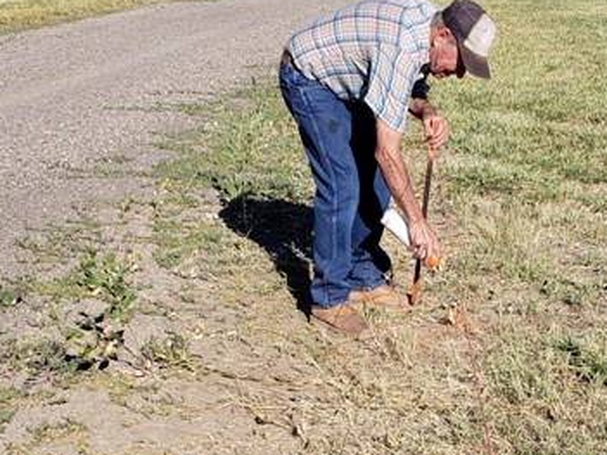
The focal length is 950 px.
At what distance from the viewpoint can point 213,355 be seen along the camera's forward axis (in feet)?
15.2

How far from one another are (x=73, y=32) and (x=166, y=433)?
1539 cm

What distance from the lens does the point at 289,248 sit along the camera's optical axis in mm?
6172

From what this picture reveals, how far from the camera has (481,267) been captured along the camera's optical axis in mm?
5664

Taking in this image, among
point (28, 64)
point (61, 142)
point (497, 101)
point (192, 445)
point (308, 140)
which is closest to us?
point (192, 445)

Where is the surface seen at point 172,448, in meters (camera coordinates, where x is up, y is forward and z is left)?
(-0.87, 3.76, 0.51)

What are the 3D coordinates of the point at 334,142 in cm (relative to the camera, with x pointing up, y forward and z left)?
(41, 467, -16)

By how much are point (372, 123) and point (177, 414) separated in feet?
5.81

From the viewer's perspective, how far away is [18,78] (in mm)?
12820

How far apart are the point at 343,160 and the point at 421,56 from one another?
29.3 inches

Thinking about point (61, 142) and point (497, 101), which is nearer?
point (61, 142)

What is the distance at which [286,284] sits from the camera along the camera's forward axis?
5537mm

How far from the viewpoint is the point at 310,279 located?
5497 millimetres

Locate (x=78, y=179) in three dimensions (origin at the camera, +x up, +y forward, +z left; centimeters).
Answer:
(38, 782, 177)

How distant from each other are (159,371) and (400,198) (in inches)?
54.6

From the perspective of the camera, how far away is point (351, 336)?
4801 mm

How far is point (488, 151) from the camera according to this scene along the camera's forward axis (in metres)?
8.60

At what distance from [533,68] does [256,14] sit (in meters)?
10.1

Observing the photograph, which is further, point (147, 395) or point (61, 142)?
point (61, 142)

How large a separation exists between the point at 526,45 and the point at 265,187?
10.1 meters

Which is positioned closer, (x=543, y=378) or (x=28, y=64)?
(x=543, y=378)

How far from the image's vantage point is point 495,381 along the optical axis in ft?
13.6

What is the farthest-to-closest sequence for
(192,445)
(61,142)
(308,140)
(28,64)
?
(28,64) > (61,142) > (308,140) > (192,445)
